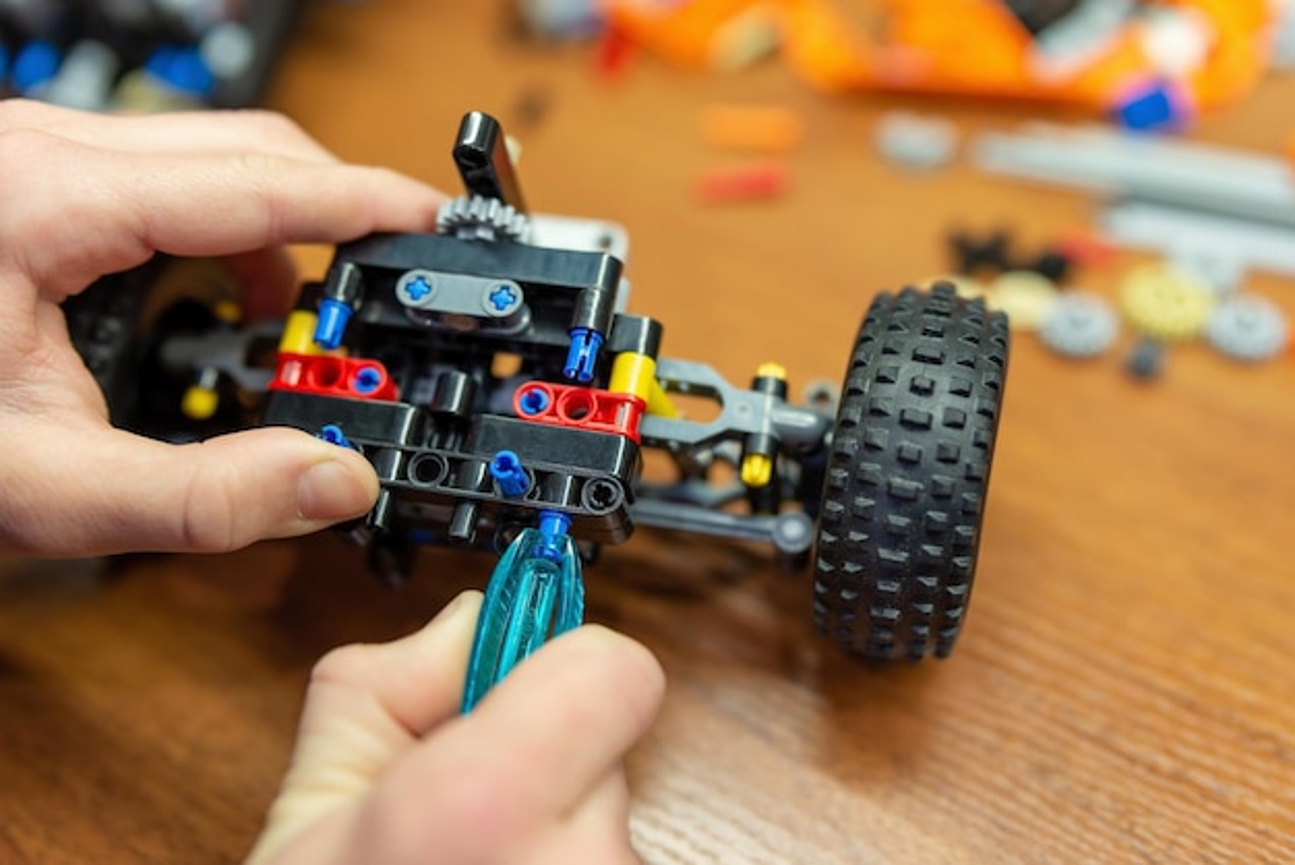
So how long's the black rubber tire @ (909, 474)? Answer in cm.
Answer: around 6.6 centimetres
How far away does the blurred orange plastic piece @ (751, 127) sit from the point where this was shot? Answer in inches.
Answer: around 16.3 inches
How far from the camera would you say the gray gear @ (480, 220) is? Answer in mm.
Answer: around 295 millimetres
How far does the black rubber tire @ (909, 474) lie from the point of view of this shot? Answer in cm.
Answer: around 26.8 centimetres
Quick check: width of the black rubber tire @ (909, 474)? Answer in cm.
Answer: around 2.8 centimetres
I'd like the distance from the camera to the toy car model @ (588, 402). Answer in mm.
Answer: around 283 millimetres
